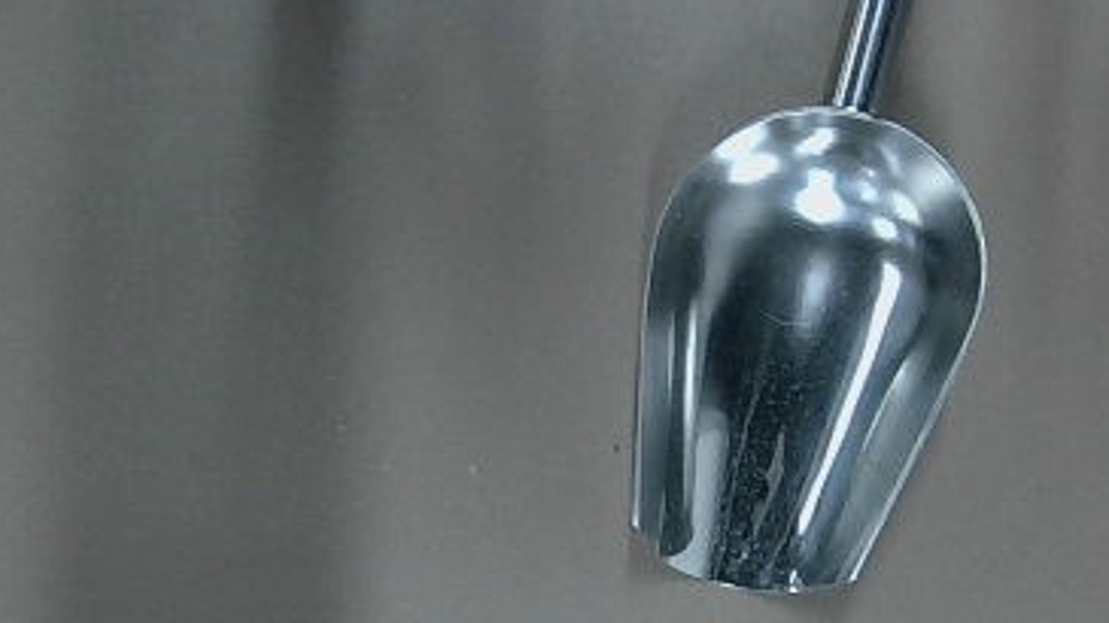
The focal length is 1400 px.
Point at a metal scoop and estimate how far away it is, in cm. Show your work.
Pixel: (818, 250)
Edge pixels: (722, 145), (982, 247)
Size in the image = √((982 − 722)² + (247 − 145)²) = 279 px
Real size ≈ 8.2 cm
Distance from the camera = focal length × real size ÷ size in the image = 1400 × 8.2 ÷ 279 = 41.1 cm
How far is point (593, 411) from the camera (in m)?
0.446
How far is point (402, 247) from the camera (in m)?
0.447
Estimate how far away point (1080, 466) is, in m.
0.451
